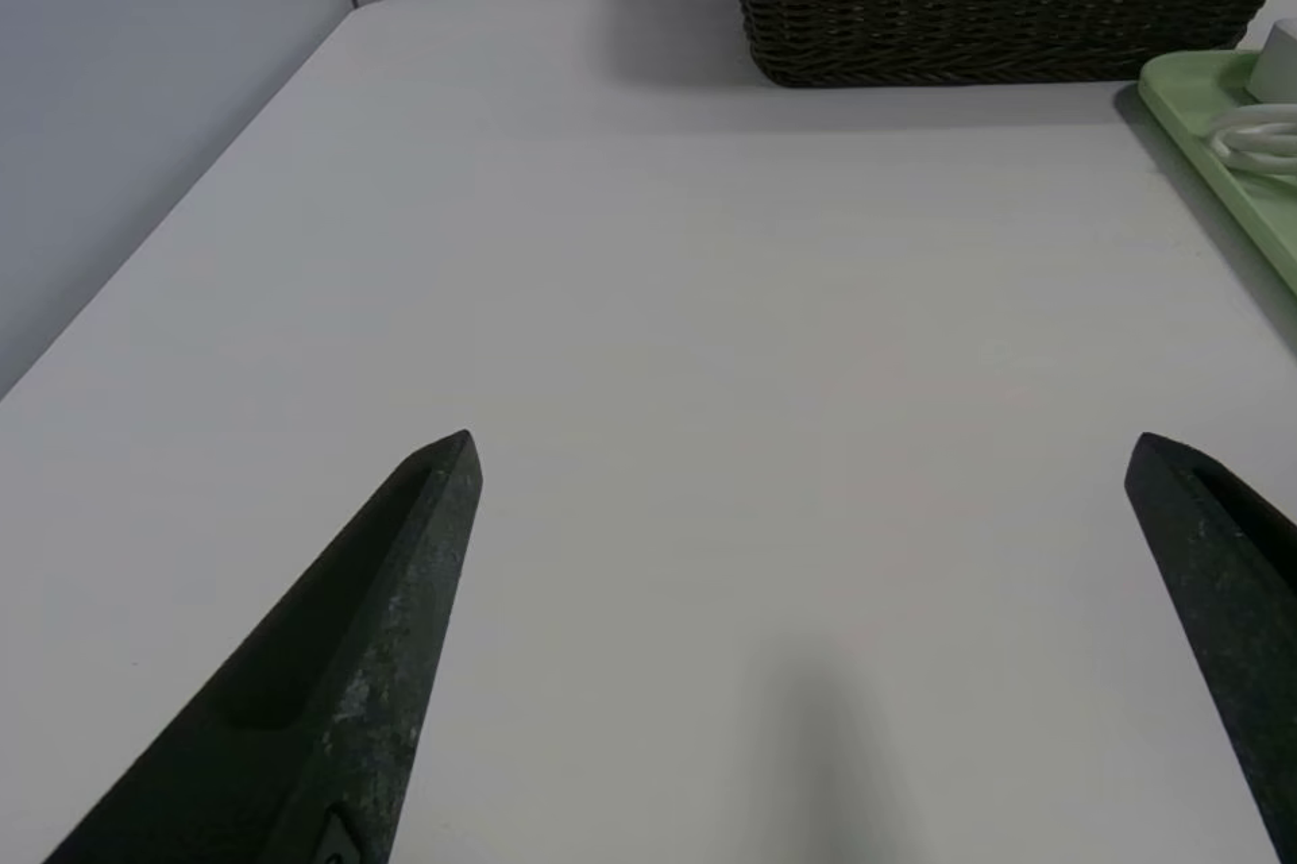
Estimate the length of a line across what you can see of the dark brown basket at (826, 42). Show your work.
Real size: about 22.8 cm
Edges: (749, 43), (1232, 43)
Size in the image = 1232 - 749 = 483 px
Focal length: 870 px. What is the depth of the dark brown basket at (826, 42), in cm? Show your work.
Distance = focal length * real size / size in the image = 870 * 22.8 / 483 = 41.1 cm
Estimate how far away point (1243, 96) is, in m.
0.40
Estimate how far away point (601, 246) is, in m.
0.34
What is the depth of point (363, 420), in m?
0.27
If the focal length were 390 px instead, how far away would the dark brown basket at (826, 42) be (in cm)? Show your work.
Distance = focal length * real size / size in the image = 390 * 22.8 / 483 = 18.4 cm
